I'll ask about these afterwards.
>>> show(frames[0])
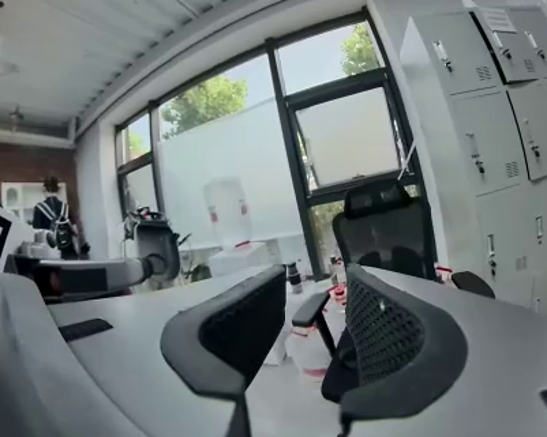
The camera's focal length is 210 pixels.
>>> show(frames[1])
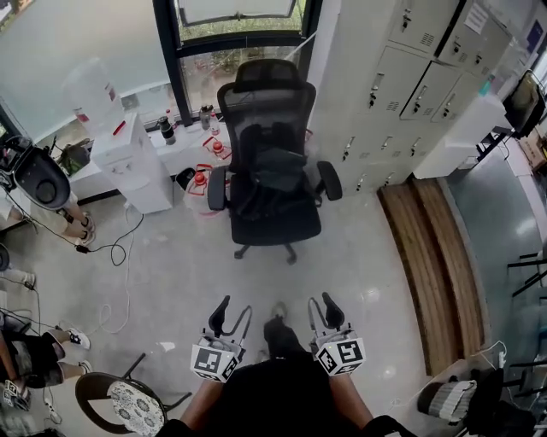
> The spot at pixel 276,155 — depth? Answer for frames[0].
Maybe 1.71 metres.
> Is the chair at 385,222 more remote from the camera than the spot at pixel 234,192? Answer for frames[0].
No.
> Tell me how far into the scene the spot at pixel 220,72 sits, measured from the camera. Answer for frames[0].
Looks like 1.78 metres.
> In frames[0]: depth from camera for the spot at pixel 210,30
It's roughly 1.35 metres from the lens.
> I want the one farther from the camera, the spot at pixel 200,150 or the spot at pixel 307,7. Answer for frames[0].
The spot at pixel 200,150 is further.
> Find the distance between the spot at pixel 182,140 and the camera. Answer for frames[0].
About 2.14 metres.
